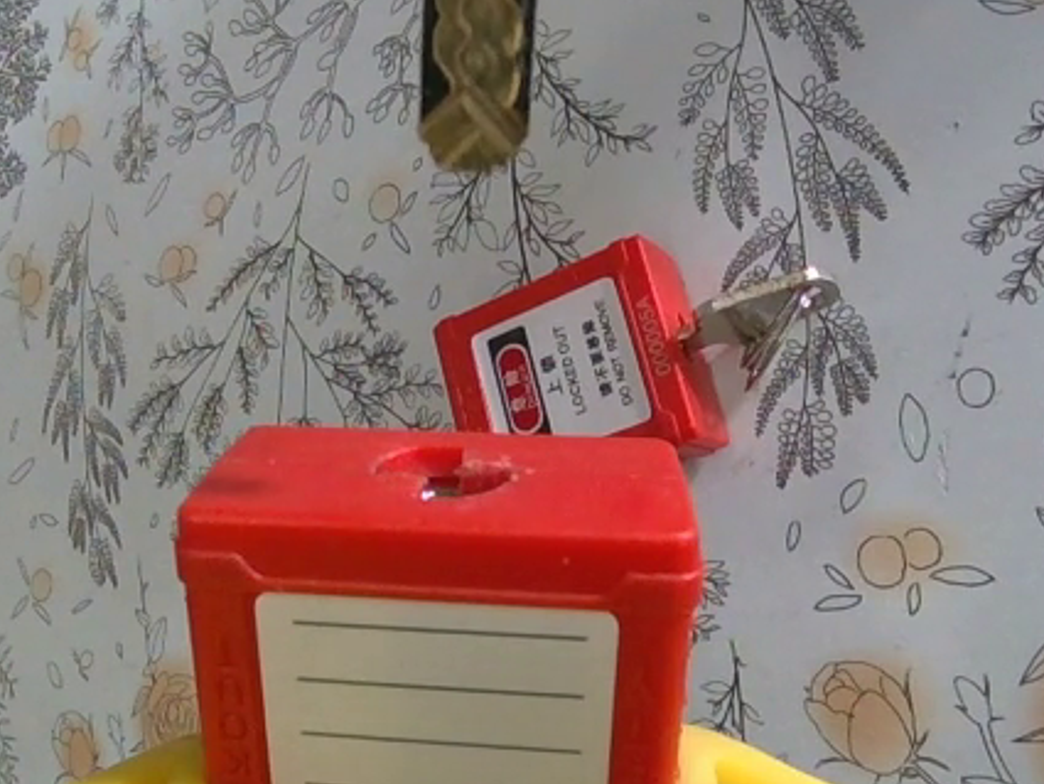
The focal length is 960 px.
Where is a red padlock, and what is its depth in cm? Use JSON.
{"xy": [440, 620], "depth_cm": 6.9}
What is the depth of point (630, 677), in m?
0.068
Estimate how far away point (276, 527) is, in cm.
6.9
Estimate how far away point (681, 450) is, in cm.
16.6
